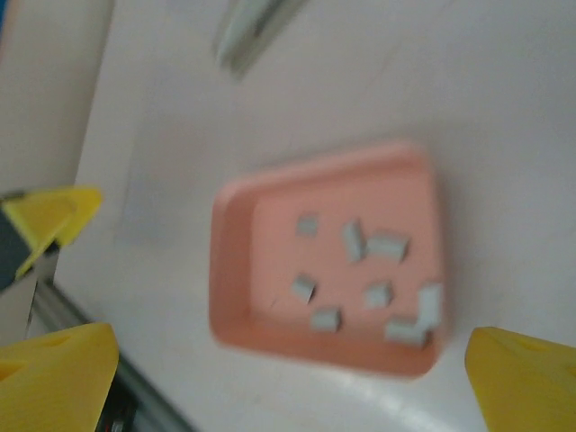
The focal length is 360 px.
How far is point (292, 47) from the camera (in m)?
0.323
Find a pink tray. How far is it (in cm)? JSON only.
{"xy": [382, 184], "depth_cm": 24.8}
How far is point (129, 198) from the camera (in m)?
0.486
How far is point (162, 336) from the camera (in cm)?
39.5
